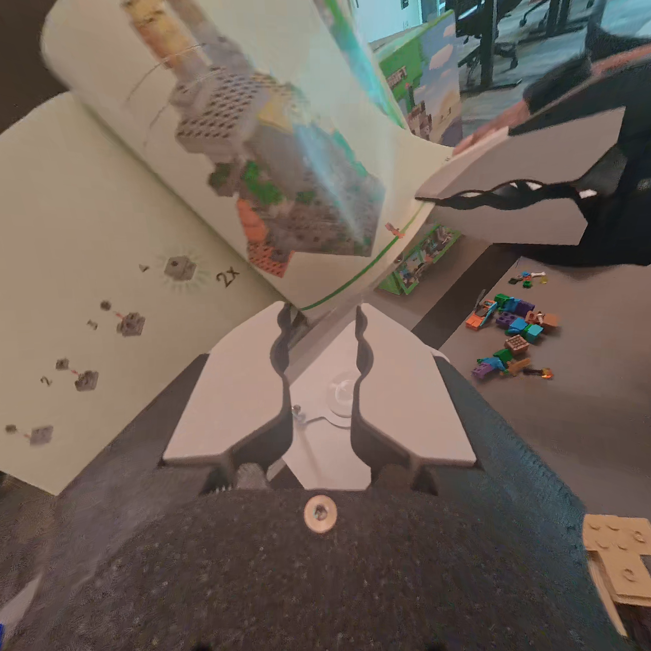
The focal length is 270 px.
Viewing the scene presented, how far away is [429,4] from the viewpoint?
426.7 cm

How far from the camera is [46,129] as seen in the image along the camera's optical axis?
14.0 centimetres

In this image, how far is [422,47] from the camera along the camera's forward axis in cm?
28.9

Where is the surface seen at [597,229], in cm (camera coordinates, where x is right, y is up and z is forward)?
(14.8, 5.2, 14.9)

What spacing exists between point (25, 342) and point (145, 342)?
59mm

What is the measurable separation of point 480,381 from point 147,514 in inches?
13.14

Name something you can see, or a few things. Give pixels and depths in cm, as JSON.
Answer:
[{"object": "booklet", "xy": [105, 218], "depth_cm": 15.3}, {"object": "green box", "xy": [419, 260], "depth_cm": 41.5}, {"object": "tan plate", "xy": [620, 563], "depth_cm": 13.7}]

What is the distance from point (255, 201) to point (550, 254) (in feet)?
0.589

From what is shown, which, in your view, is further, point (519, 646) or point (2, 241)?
point (2, 241)

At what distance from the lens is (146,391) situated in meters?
0.172

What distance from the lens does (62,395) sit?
161 millimetres

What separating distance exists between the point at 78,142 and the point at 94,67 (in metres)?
0.037

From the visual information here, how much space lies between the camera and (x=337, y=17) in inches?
7.12

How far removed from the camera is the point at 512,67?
2.497 metres

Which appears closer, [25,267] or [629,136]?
[629,136]

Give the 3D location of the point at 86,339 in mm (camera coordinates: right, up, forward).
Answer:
(-139, -8, 159)

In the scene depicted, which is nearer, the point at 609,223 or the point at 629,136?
the point at 629,136

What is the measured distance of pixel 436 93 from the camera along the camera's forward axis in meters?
0.322
